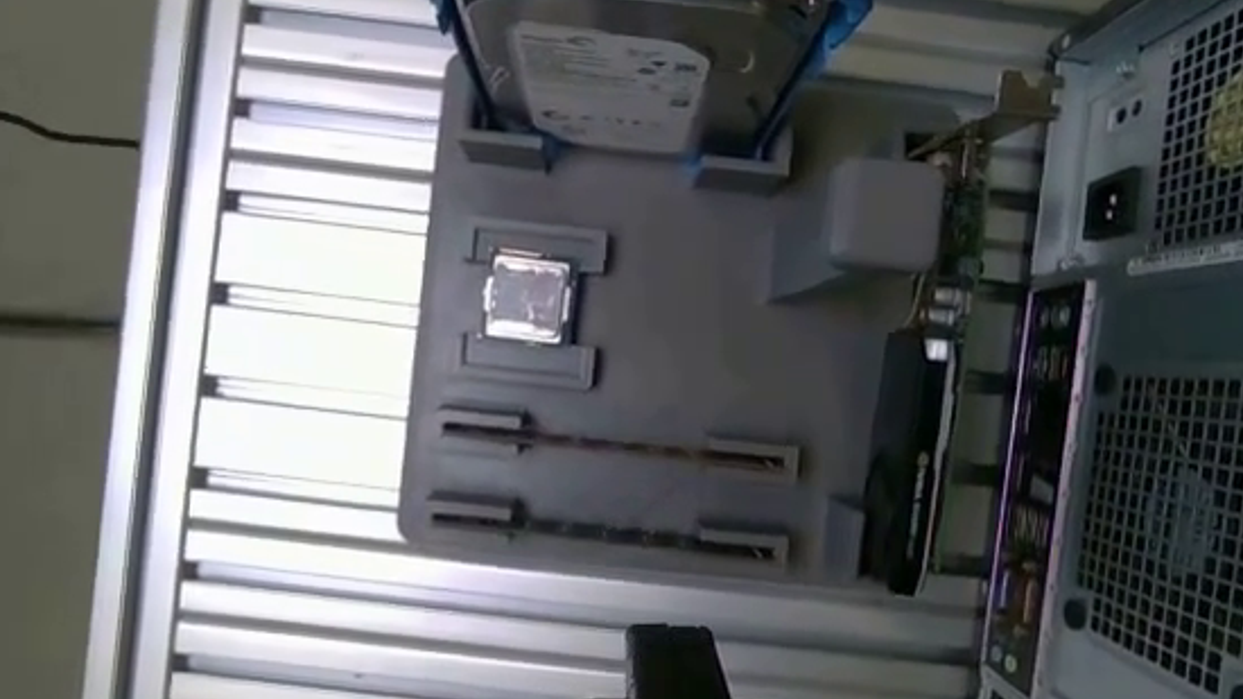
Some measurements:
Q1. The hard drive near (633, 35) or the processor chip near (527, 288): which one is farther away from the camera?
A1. The processor chip.

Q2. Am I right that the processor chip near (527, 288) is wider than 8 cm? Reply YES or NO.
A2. NO.

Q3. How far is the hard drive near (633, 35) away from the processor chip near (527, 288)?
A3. Around 13 cm.

